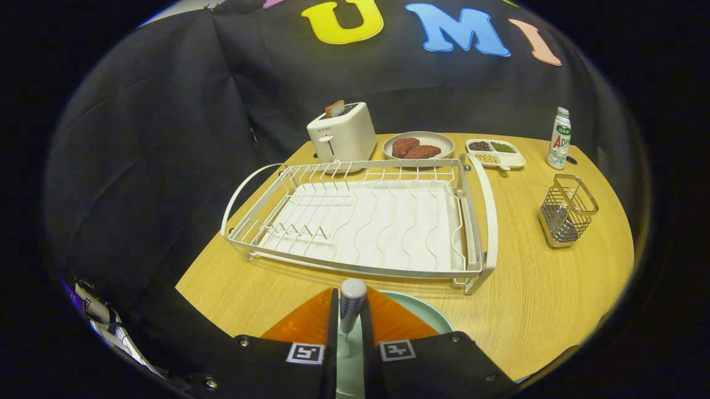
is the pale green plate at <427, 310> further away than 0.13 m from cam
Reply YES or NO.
YES
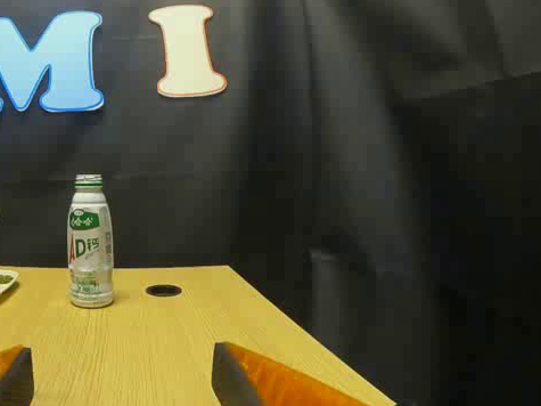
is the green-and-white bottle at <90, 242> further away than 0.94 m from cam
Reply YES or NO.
NO
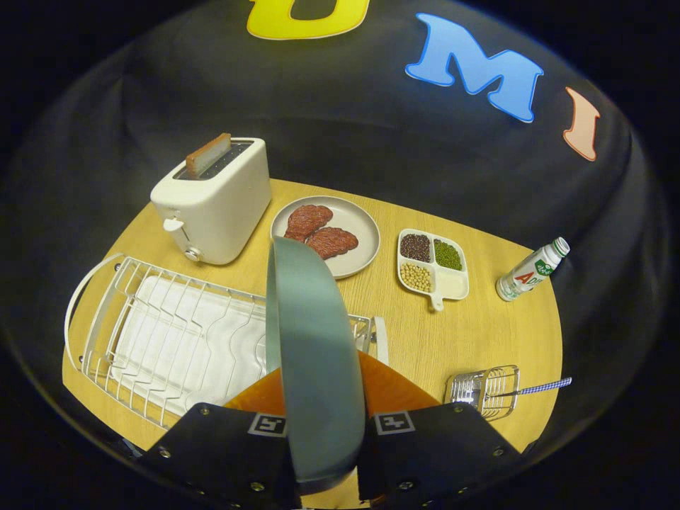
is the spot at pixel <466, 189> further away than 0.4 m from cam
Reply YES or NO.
YES
